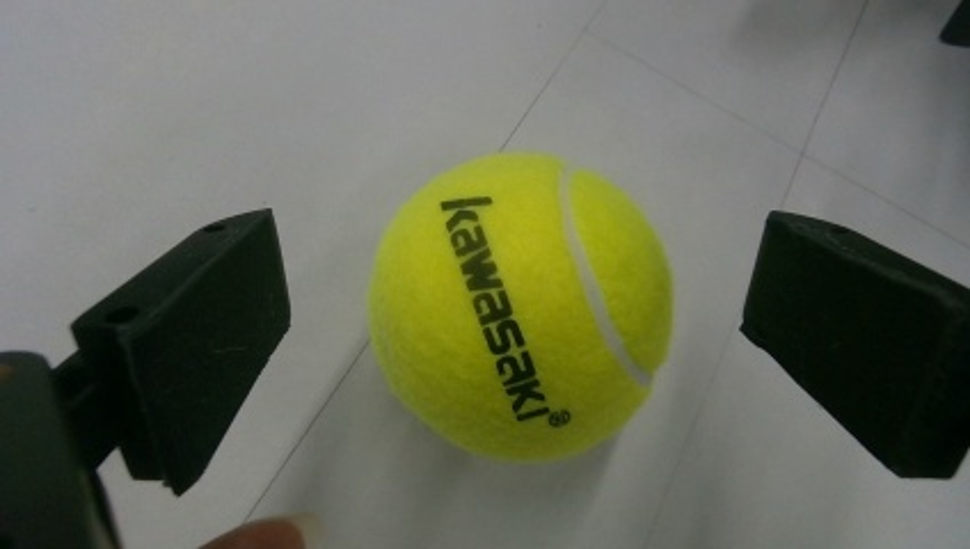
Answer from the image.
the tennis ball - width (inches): 2.3
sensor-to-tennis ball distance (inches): 3.2
